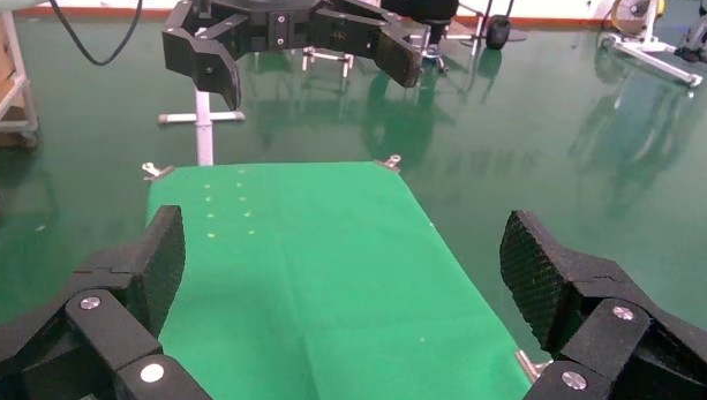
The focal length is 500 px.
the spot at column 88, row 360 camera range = 9.4 cm
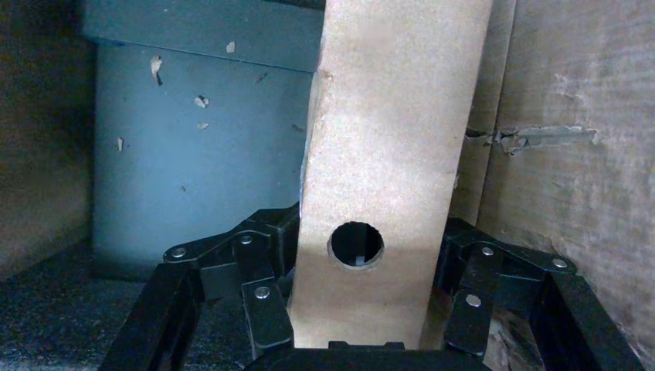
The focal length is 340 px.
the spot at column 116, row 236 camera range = 23.3 cm
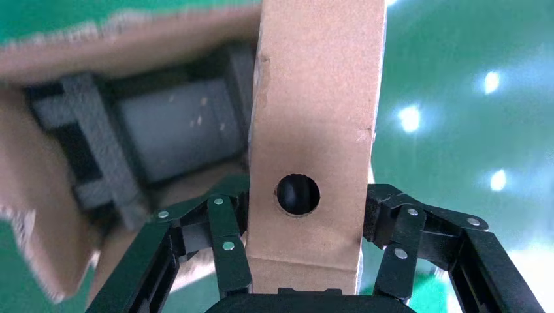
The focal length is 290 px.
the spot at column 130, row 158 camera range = 47.1 cm
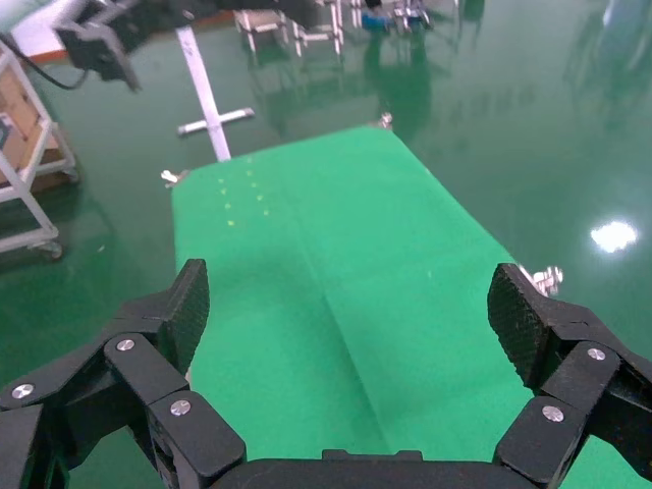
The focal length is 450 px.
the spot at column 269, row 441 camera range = 59.8 cm
